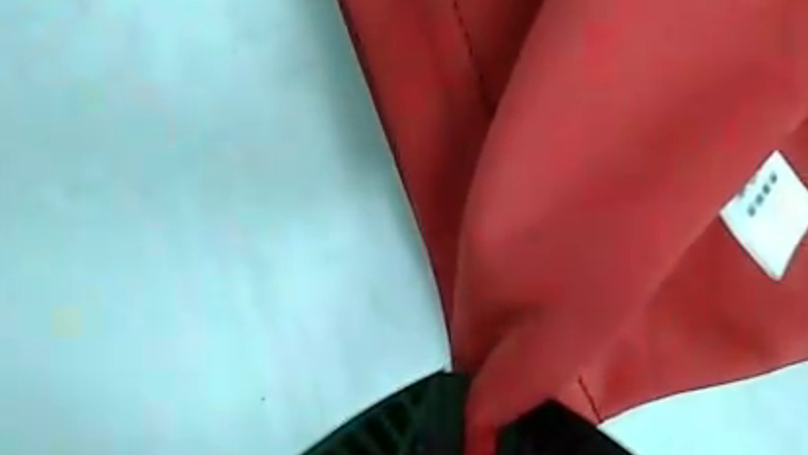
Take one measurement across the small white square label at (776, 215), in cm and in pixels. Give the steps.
Actual span ≈ 1.5 cm
Endpoints: (746, 249), (803, 186)
Span in pixels = √((803 - 746)² + (249 - 186)²) = 85 px
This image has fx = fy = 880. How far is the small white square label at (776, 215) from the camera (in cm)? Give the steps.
Distance = focal length · actual span / span in pixels = 880 · 1.5 / 85 = 15.5 cm
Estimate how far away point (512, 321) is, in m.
0.140
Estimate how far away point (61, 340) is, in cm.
18.9
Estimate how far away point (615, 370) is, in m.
0.173
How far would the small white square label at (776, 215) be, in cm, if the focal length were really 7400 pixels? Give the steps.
Distance = focal length · actual span / span in pixels = 7400 · 1.5 / 85 = 130.6 cm
